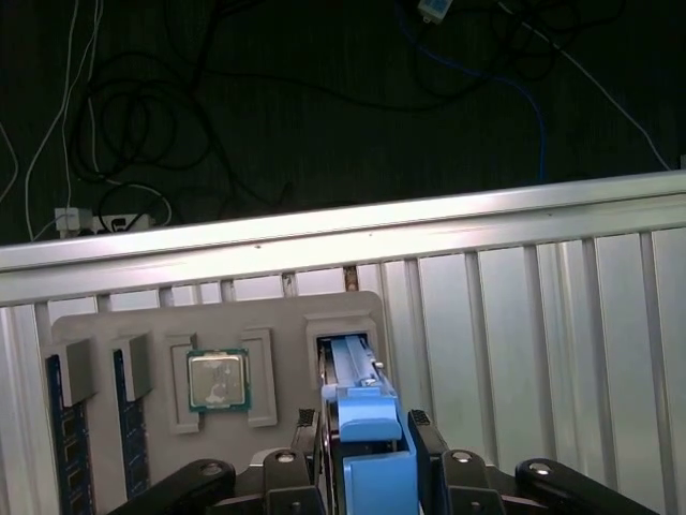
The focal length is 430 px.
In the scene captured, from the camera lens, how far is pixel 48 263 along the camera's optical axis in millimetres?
268

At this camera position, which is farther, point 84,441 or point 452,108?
point 452,108

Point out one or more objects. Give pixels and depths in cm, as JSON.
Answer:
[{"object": "disk", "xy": [353, 371], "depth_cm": 17.0}, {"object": "grey tray", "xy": [150, 322], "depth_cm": 26.3}, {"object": "processor", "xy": [220, 380], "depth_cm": 25.3}]

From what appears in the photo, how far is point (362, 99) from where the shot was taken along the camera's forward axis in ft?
3.62

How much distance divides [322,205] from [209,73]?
1.473 ft

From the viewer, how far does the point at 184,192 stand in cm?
110.1

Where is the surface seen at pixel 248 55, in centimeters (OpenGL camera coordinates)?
(-24.6, 53.8, -109.0)

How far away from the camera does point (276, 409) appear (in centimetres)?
25.8

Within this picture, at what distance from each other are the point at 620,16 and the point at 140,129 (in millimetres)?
1302

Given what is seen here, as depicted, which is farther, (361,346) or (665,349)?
(665,349)

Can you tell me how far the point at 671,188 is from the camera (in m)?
0.28

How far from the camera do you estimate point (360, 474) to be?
11.4cm

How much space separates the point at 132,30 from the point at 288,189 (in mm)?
577

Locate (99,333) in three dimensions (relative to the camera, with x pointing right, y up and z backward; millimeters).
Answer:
(-152, -44, -261)

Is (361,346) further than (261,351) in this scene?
No

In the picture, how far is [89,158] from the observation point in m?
1.10

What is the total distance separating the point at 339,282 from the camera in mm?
275

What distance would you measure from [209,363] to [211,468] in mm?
158
